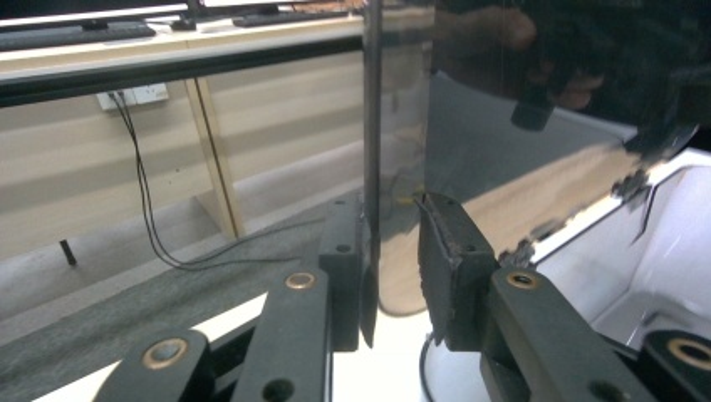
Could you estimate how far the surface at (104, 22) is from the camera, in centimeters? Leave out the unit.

118.7

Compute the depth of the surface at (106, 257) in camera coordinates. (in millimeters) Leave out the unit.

1370

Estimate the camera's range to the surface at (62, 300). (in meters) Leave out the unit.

1.197

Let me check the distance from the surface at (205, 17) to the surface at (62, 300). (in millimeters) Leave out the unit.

1089

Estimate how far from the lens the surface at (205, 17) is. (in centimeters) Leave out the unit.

130.9

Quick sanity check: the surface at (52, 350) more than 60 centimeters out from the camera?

yep

